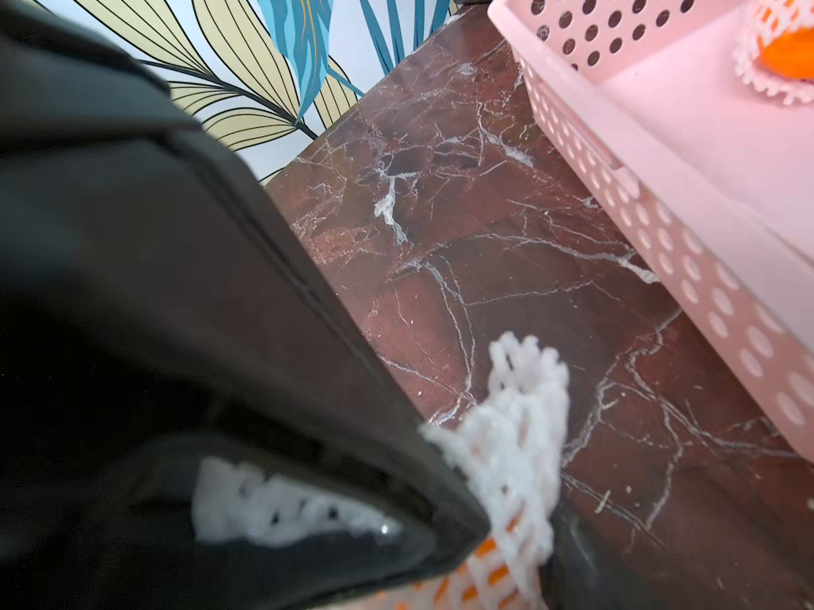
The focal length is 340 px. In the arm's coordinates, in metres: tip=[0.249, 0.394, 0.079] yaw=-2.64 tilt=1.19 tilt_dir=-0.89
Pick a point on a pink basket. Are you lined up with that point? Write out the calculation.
Pink basket: pixel (756, 195)
Where the gripper would land if lowered vertically: (482, 532)
Offset right in the picture ≈ 0.149 m
Offset up in the picture ≈ 0.116 m
Picture right, in the arm's axes = (cos(yaw), sin(yaw)) = (cos(-2.64), sin(-2.64)) = (-0.877, -0.481)
Picture up, in the arm's axes = (-sin(yaw), cos(yaw)) = (0.481, -0.877)
Move = offset right × picture right + offset up × picture up = 0.149 × (-0.877, -0.481) + 0.116 × (0.481, -0.877) = (-0.075, -0.173) m
Goal = tip + move = (0.249, 0.394) + (-0.075, -0.173) = (0.174, 0.221) m
Distance to move = √((-0.075)² + (-0.173)²) = 0.189 m
Lined up (within 0.02 m)? 0.189 ≥ 0.02, so no
